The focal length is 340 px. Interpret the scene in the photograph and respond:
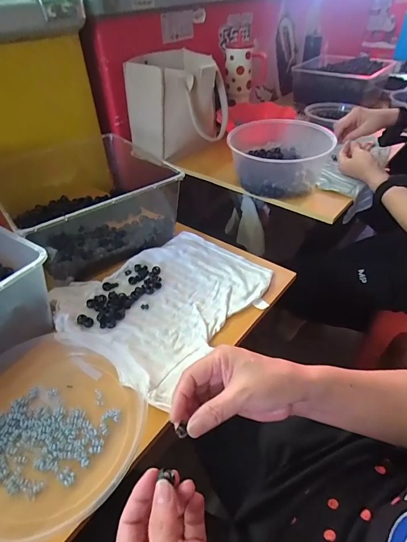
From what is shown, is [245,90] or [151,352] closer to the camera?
[151,352]

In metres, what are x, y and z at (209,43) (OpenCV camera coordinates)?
(0.018, -0.674, 1.001)

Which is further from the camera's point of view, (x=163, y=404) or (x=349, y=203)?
(x=349, y=203)

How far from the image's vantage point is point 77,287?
575 millimetres

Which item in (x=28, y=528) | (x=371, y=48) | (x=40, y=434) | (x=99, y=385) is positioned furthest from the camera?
(x=371, y=48)

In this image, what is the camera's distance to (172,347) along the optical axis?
494 millimetres

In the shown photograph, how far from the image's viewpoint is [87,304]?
21.86 inches

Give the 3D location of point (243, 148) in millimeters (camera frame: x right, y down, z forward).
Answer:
(118, -365, 1002)

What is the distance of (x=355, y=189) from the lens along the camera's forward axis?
0.76m

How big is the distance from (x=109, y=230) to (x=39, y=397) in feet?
1.07

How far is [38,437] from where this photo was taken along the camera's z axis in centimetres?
39.7

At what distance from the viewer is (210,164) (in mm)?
873

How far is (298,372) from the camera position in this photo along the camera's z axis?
32.2 cm

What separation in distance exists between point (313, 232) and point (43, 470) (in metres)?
0.94

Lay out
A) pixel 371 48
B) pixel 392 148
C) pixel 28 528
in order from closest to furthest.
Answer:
pixel 28 528 → pixel 392 148 → pixel 371 48

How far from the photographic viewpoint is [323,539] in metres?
0.28

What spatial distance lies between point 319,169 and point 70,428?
0.75 m

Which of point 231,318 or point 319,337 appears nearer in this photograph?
point 231,318

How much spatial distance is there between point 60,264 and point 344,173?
641 mm

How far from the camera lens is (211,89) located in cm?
80.7

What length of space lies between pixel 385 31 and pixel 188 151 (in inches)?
75.62

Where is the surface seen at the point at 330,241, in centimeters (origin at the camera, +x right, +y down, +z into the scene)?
(41.3, -9.6, 109.9)

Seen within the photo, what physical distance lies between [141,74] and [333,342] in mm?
902
